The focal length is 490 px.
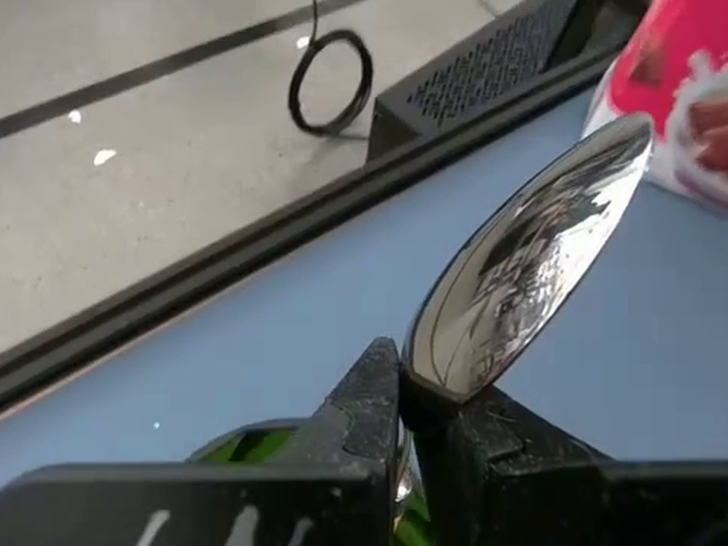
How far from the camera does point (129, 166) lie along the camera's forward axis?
1.247m

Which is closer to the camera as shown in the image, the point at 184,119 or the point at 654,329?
the point at 654,329

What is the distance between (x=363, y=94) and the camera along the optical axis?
1377 mm

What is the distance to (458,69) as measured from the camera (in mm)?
767

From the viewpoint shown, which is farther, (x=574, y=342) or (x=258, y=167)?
(x=258, y=167)

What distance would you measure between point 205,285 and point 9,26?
65.97 inches

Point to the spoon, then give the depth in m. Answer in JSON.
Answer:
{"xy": [520, 273], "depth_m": 0.070}

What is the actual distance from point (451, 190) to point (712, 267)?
0.177 metres

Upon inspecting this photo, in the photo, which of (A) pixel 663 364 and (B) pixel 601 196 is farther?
(A) pixel 663 364

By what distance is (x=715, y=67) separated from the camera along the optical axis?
0.260 m

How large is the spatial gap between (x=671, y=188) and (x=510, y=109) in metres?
0.122

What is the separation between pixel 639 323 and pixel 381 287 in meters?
0.158

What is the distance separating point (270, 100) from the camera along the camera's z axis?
4.583ft

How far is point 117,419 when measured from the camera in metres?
0.240

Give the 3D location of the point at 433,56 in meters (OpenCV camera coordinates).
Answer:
(0.218, -0.685, 1.558)

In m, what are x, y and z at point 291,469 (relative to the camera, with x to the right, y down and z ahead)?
(-0.005, 0.014, 0.035)

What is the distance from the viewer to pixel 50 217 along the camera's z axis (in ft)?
3.809

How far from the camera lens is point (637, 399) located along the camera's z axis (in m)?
0.273
